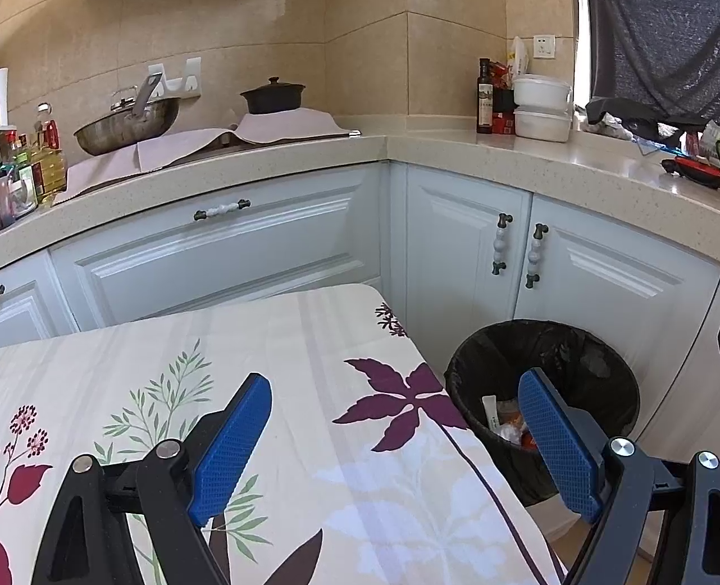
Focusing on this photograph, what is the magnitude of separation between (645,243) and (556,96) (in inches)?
24.54

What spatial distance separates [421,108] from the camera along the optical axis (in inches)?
33.55

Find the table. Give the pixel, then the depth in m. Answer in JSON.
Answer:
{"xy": [287, 357], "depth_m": 0.360}

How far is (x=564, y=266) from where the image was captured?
0.49m

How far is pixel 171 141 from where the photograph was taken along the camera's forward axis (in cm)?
62.2

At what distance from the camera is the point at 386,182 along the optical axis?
82.4 cm

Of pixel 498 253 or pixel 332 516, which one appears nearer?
pixel 332 516

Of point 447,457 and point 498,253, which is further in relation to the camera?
point 498,253

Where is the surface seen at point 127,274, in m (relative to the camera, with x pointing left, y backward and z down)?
(0.474, -0.582, -0.033)

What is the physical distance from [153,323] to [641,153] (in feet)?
3.77

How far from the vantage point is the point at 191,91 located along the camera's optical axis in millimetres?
886

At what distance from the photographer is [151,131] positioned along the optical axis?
2.152 ft

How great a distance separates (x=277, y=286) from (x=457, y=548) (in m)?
0.69

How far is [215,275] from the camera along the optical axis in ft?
2.28

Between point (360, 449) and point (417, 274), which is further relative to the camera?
point (417, 274)

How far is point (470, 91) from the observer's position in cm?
90.2

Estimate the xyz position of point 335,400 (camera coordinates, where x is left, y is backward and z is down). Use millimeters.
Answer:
(24, -303, 98)

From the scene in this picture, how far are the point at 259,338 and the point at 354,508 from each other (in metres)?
0.24
